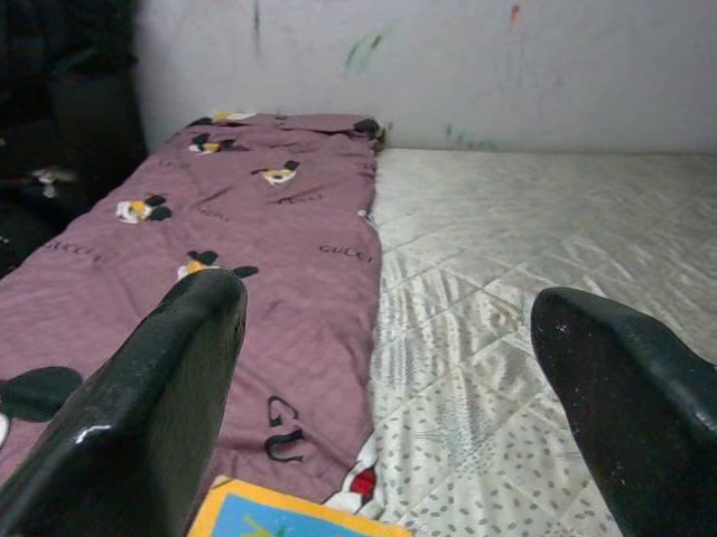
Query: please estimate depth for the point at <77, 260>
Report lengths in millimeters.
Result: 788 mm
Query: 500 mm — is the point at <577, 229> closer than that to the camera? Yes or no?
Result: no
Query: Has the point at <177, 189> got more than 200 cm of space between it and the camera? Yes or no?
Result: no
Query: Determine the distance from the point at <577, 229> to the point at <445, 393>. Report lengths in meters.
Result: 0.575 m
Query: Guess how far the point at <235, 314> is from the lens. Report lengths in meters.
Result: 0.094 m
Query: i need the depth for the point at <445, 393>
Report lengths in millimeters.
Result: 559 mm
